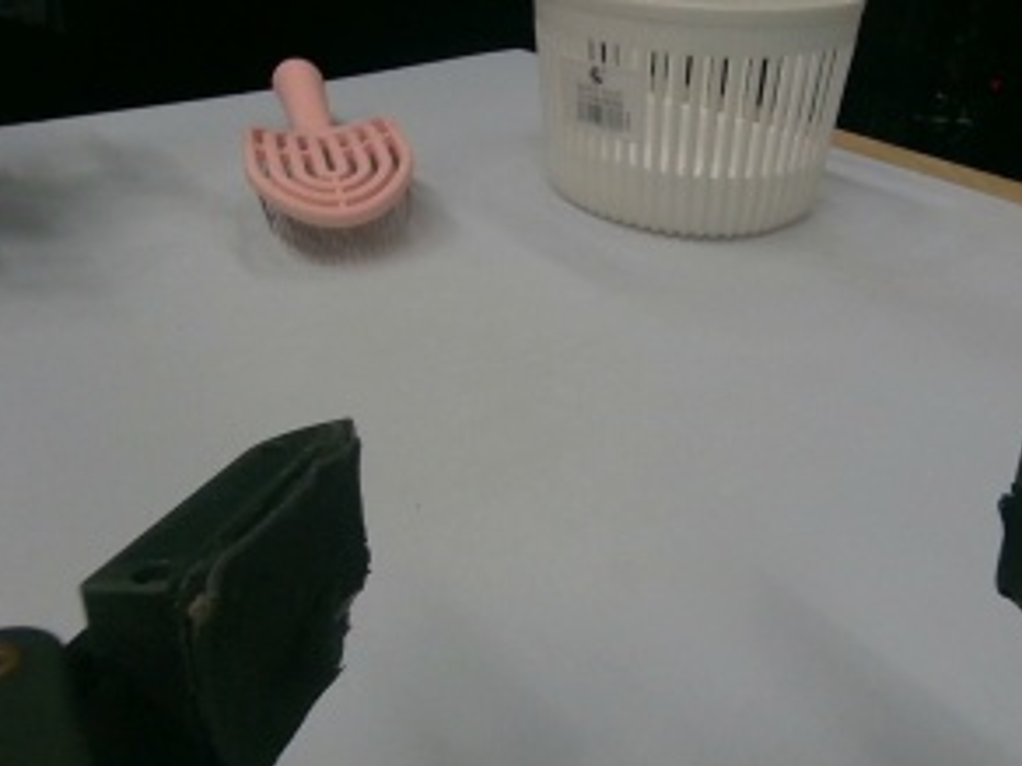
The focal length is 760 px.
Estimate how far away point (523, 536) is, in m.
0.21
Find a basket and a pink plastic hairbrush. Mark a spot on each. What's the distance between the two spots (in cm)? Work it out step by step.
Basket: pixel (691, 82), depth: about 31.6 cm
Pink plastic hairbrush: pixel (330, 169), depth: about 34.5 cm
Offset across the image: about 16.3 cm
Depth offset = 34.5 - 31.6 = 2.9 cm
Total distance = sqrt(offset across the image^2 + depth offset^2) = sqrt(16.3^2 + 2.9^2) = 16.6 cm
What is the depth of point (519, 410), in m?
0.26
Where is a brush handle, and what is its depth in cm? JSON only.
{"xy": [299, 85], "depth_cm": 44.4}
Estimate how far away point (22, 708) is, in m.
0.06
